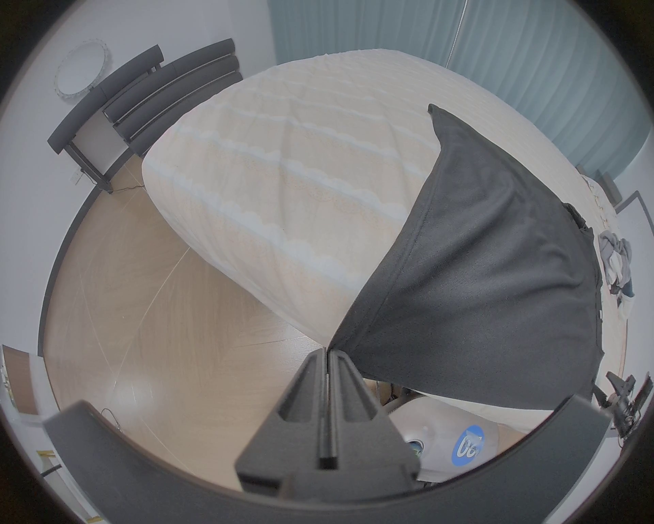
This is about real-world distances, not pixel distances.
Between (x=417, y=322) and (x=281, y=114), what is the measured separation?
0.302 metres

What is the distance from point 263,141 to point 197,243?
15.4 cm

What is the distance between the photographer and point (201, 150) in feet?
0.581

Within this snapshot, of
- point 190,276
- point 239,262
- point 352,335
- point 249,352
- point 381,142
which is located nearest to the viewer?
point 352,335

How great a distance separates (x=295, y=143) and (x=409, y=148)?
144 mm

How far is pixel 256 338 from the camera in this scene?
48.9 centimetres

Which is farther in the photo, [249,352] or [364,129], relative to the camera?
[249,352]

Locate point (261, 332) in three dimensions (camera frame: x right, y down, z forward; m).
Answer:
(-0.196, 0.213, 0.495)

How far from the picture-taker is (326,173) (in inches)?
6.59

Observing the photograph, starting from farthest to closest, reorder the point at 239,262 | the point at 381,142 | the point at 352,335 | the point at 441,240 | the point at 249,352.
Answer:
the point at 249,352, the point at 381,142, the point at 239,262, the point at 441,240, the point at 352,335

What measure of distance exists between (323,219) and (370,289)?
72 mm

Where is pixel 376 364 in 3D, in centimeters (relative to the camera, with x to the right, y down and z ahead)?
(3.6, 7.3, 11.4)

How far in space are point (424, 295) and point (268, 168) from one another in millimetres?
189

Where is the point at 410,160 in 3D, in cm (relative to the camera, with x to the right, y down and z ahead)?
(10.1, -12.2, 18.2)

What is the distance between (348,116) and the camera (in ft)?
0.688

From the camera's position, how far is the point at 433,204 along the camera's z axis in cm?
15.7

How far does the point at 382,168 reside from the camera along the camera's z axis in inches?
6.81

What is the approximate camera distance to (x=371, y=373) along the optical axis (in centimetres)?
11.2

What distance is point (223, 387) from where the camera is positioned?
438 mm

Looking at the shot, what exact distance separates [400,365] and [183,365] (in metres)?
0.709

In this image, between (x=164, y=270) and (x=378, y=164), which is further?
(x=164, y=270)

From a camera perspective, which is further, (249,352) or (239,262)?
(249,352)

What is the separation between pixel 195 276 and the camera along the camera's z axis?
1.844 ft
